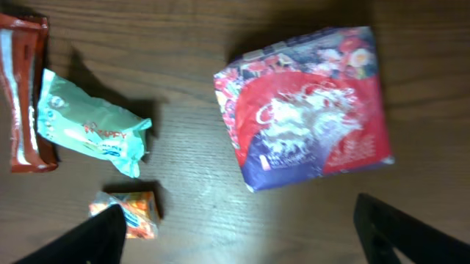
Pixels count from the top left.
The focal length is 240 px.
**Question:** If a sideways scanning beam hits the teal packet seen at (85, 124) after the purple-pink pack seen at (297, 90), is it travelling toward the right or left?
**Answer:** left

**Question:** To centre the teal packet seen at (85, 124) in the frame, would a right or left pan of the camera help?
**Answer:** left

**Question:** If I rotate the picture 270 degrees clockwise, is the gripper below or above the purple-pink pack seen at (297, 90)?
**Answer:** below

